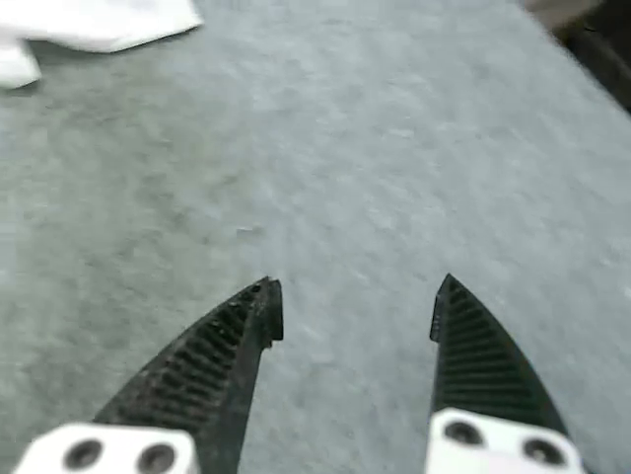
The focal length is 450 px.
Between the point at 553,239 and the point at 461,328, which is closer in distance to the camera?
the point at 461,328

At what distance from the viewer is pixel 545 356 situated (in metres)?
0.294

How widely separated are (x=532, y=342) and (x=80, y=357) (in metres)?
0.277

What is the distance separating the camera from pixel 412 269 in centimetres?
29.0

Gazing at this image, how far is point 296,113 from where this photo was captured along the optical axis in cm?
29.7

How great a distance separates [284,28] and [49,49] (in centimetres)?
15.2

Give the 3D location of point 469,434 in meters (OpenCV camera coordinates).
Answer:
(0.028, 0.035, 0.077)

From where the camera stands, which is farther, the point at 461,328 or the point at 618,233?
the point at 618,233

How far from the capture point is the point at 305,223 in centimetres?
28.4

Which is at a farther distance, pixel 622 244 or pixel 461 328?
pixel 622 244

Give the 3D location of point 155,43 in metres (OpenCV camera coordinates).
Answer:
(-0.101, -0.122, 0.293)

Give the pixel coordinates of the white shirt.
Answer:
(100, 24)

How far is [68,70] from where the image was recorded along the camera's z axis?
0.922ft

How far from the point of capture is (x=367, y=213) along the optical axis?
292 mm

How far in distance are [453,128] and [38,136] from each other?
0.874ft

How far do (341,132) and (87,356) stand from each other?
205 millimetres

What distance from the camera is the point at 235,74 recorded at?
0.971 ft

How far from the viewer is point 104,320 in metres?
0.255
